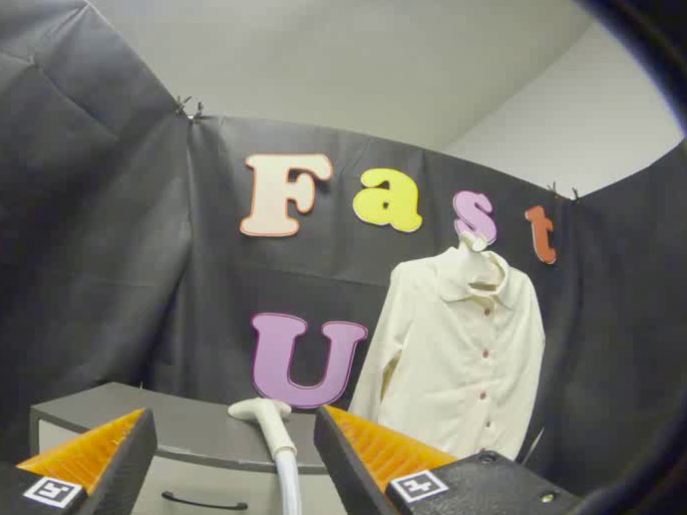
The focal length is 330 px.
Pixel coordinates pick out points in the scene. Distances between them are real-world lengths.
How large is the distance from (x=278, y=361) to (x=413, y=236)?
583 mm

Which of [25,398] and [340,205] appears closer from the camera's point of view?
[25,398]

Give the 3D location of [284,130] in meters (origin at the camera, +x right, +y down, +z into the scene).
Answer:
(-0.177, -0.510, 1.057)

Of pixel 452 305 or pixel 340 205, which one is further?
pixel 340 205

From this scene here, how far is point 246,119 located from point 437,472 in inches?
47.71

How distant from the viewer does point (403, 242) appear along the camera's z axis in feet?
3.270

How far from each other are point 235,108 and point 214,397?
2155 mm

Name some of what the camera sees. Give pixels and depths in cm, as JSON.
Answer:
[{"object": "cream button-up shirt", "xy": [459, 357], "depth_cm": 57.5}, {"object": "grey cabinet", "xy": [184, 436], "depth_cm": 32.7}, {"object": "dark handle", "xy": [205, 503], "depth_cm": 25.0}]

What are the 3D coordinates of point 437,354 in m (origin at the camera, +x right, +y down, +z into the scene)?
(0.183, 0.194, 0.564)

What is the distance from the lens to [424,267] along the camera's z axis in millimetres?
648

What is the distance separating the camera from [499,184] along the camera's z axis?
1240mm

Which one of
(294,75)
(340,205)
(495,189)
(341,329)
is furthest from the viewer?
(294,75)

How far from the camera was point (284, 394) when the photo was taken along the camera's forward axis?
0.771 meters

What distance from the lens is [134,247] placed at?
623 mm

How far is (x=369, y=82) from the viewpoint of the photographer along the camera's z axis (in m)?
2.016

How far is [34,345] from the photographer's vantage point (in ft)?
1.135

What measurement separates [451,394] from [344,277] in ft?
1.563

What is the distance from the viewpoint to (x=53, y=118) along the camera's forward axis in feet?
1.153
